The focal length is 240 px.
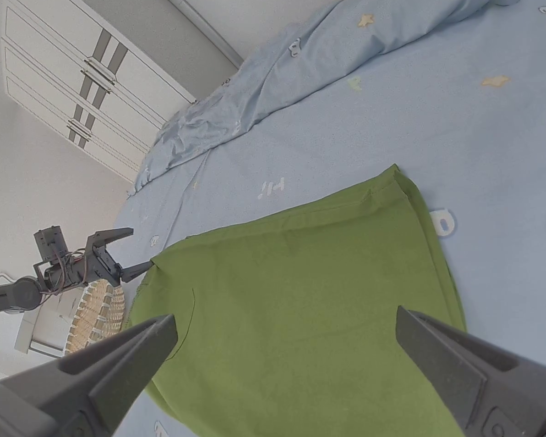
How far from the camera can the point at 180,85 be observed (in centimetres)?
111.8

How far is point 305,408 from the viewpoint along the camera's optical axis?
0.510 ft

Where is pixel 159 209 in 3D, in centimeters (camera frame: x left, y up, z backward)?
(35.2, 2.5, -69.7)

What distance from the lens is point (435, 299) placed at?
14.4 cm

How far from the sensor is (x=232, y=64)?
4.678ft

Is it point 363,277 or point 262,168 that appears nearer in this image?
point 363,277

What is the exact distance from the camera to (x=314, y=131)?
0.36 meters

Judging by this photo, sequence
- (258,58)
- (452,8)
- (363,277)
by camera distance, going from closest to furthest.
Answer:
(363,277)
(452,8)
(258,58)

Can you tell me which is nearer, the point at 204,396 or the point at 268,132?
the point at 204,396

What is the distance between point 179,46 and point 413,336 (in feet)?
5.22

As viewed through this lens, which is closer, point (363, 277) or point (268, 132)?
point (363, 277)

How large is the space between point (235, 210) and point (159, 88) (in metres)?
1.19

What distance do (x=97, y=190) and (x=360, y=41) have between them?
121.16 inches

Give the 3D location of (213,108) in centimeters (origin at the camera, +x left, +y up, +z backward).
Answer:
(17.4, 31.4, -63.5)

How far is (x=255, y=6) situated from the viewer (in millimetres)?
1069

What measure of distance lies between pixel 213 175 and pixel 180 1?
1412 millimetres

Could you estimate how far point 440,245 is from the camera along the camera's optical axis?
6.65 inches

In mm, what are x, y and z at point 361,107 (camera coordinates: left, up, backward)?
(-131, 162, -316)

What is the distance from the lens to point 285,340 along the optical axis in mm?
208

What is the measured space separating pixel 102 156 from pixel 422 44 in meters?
2.54

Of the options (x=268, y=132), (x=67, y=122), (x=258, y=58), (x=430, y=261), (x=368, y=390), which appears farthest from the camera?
(x=67, y=122)

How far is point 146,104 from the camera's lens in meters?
1.28

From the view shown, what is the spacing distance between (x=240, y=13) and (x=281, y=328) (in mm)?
1617
